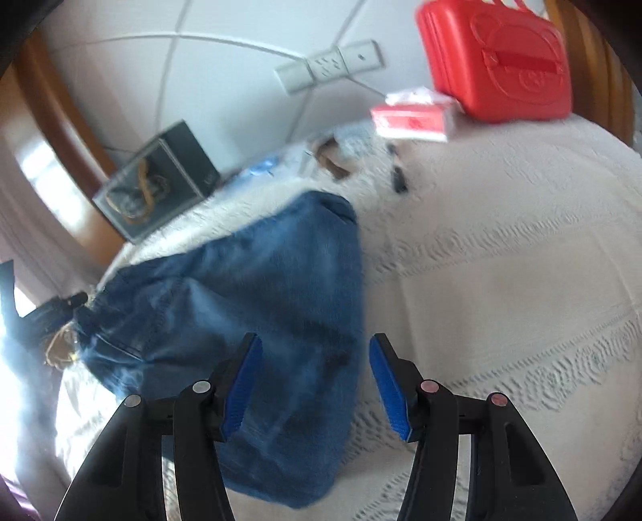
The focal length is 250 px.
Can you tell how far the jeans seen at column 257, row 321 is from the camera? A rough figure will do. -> It's 0.20m away.
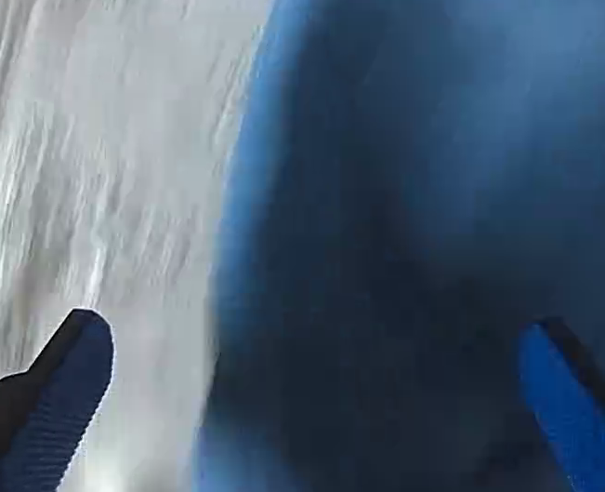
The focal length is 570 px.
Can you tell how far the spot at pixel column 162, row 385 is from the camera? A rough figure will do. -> It's 0.17m away.
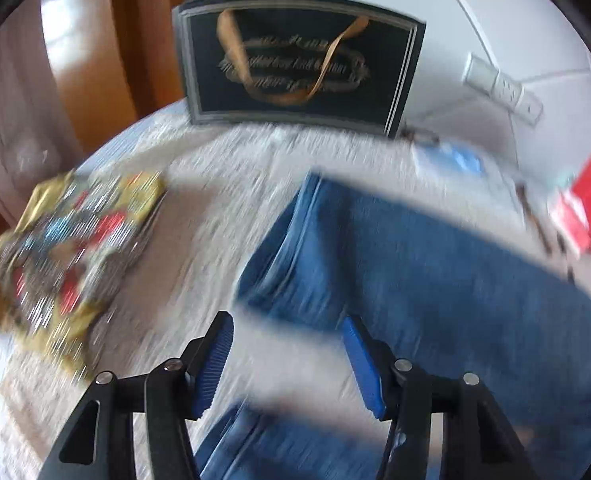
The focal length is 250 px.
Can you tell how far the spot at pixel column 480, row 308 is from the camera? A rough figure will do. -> It's 0.16m away.
